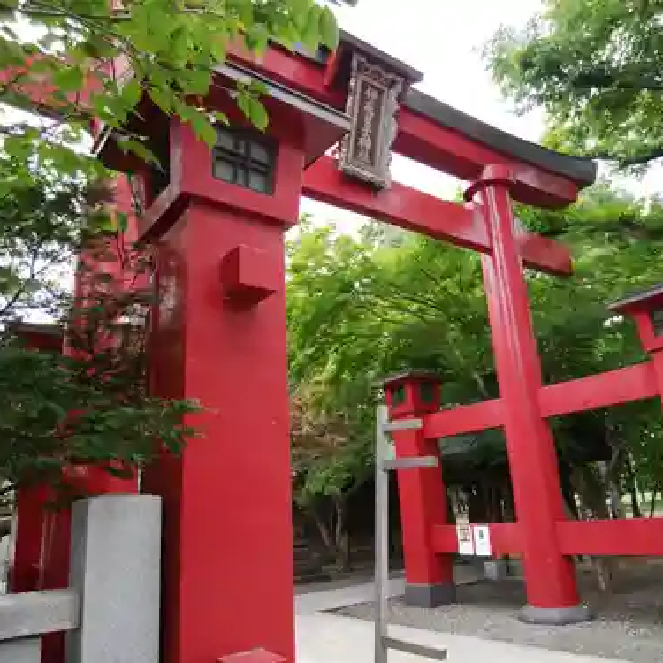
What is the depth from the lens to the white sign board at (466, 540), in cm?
822.7
